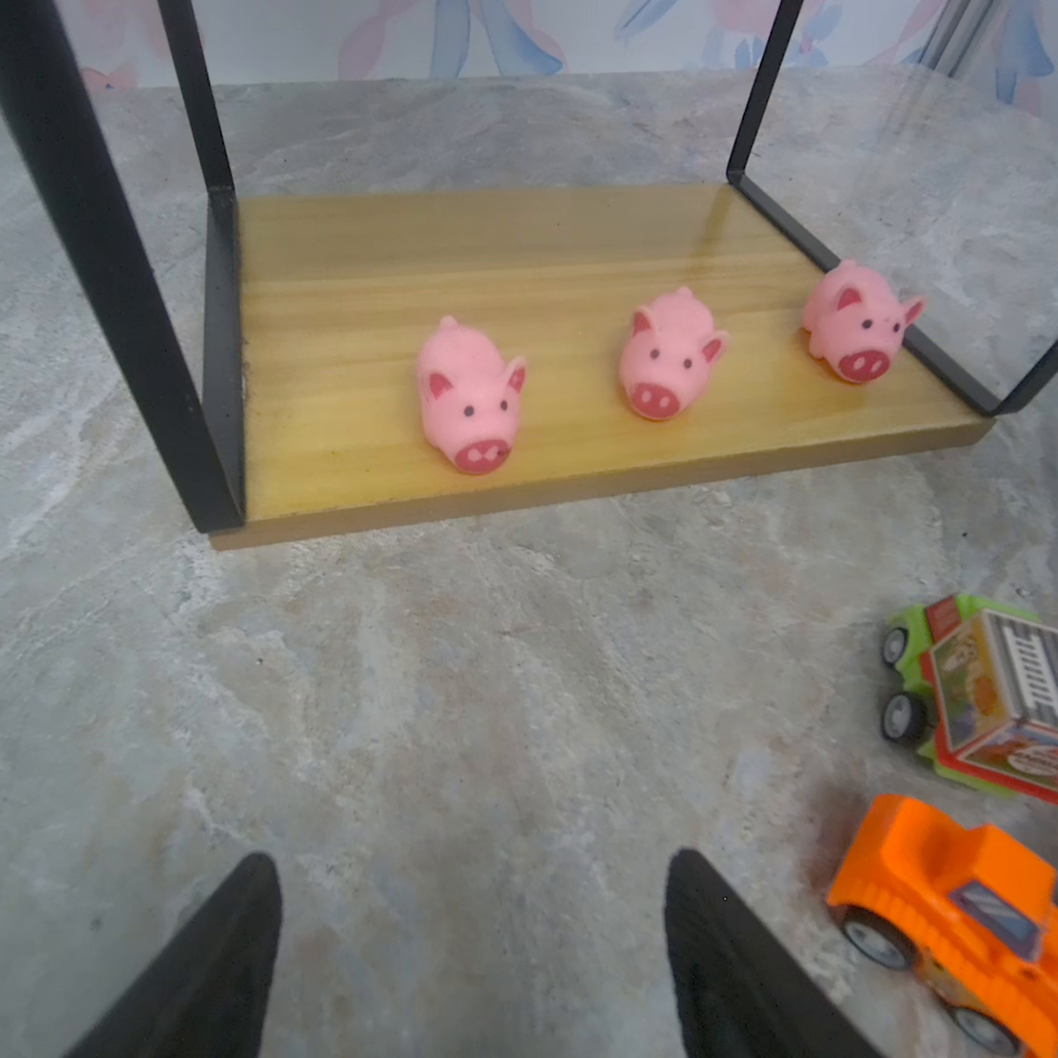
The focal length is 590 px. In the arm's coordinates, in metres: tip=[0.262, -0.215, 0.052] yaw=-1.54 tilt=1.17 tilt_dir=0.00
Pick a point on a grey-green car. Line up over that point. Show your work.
Grey-green car: pixel (1014, 706)
Where the gripper would land: (457, 936)
Gap right in the picture ~ 0.116 m
Gap up in the picture ~ 0.033 m
Picture right, in the arm's axes = (cos(yaw), sin(yaw)) = (cos(-1.54), sin(-1.54)) = (0.031, -1.000)
Picture up, in the arm's axes = (-sin(yaw), cos(yaw)) = (1.000, 0.031)
Move = gap right * picture right + gap up * picture up = 0.116 * (0.031, -1.000) + 0.033 * (1.000, 0.031) = (0.037, -0.115) m
Target = tip + move = (0.262, -0.215) + (0.037, -0.115) = (0.299, -0.330) m
Length of the move = sqrt(0.037**2 + (-0.115)**2) = 0.121 m
Already lined up (within 0.02 m)? 0.121 >= 0.02, so no
